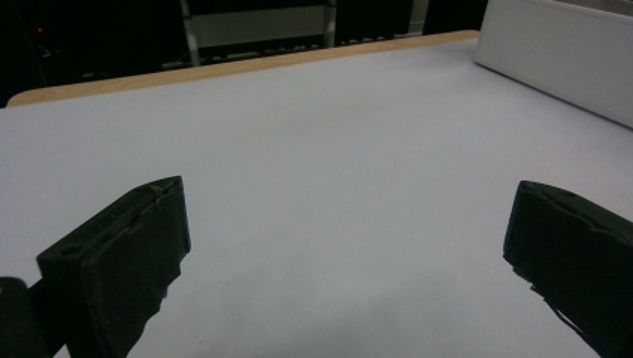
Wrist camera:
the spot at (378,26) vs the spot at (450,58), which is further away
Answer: spot at (378,26)
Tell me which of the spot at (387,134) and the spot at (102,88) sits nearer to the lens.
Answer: spot at (387,134)
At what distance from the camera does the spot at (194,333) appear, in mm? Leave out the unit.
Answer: 155
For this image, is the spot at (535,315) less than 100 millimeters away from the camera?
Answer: no
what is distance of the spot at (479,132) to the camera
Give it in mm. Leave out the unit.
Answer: 315
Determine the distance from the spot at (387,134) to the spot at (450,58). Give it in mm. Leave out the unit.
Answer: 253
